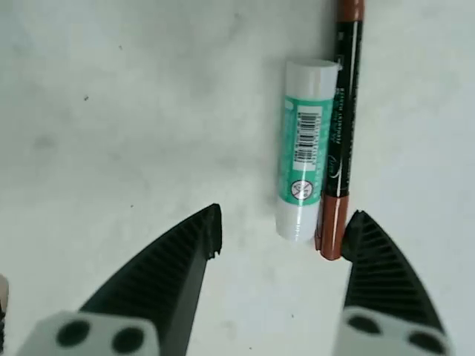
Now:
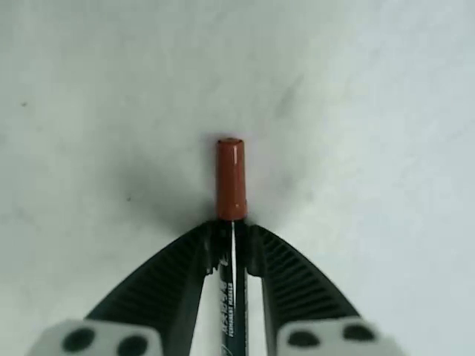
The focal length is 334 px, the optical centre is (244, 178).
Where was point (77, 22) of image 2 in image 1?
out of view
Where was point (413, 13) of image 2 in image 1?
out of view
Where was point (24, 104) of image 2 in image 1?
out of view
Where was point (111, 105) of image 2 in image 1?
out of view
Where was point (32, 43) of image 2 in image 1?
out of view
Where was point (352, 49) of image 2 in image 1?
out of view
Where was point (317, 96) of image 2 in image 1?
out of view
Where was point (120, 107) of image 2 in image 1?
out of view
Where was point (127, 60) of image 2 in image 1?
out of view
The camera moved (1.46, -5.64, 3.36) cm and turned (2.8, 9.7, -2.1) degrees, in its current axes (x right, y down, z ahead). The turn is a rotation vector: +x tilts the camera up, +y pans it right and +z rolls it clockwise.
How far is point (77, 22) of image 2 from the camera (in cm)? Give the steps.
Same point in image 1: out of view, so can't triangulate
Depth by eye ≈ 10.6 cm
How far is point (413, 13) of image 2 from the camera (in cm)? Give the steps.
Same point in image 1: out of view, so can't triangulate
Depth by eye ≈ 11.4 cm
